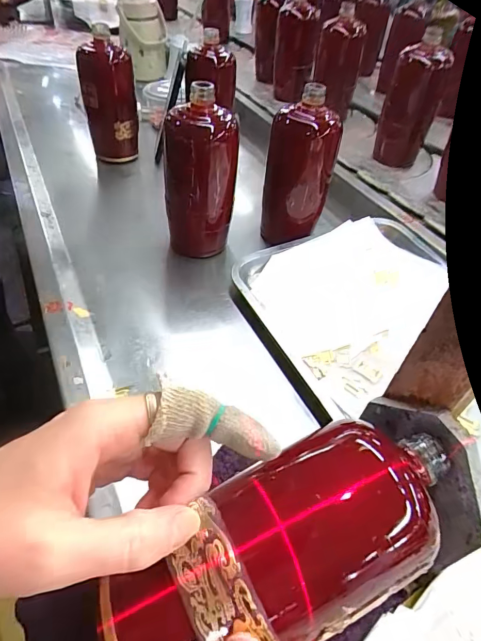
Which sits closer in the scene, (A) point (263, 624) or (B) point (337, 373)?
(A) point (263, 624)

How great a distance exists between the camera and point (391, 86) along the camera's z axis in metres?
0.669

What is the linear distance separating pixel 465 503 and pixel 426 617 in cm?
9.4

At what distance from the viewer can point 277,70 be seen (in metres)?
1.061

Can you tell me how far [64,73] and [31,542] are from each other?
4.111 ft

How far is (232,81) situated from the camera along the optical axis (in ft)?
2.456

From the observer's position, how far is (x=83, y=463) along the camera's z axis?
165mm

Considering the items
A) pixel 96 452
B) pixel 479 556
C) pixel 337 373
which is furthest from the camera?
pixel 337 373

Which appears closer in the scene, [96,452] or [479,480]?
[96,452]

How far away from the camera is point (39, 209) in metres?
0.570

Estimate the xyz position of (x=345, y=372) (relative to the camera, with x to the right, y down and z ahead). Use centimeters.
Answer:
(10.6, 5.2, 40.6)

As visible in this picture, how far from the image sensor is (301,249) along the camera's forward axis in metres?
0.521

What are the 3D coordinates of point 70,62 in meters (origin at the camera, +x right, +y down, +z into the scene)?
(-0.461, -0.703, 1.096)

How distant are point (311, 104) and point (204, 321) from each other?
0.281m

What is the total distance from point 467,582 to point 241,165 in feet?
2.344

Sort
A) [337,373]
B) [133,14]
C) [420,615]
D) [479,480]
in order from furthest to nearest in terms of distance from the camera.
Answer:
[133,14] → [337,373] → [420,615] → [479,480]

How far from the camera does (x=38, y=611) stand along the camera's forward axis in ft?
0.744

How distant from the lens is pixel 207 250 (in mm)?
525

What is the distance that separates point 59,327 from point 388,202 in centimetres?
49.0

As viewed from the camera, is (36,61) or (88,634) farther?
(36,61)

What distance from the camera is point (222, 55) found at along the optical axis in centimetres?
65.7

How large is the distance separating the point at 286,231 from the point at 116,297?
0.252 metres

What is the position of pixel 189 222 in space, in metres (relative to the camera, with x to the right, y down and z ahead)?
(-0.062, -0.119, 0.491)
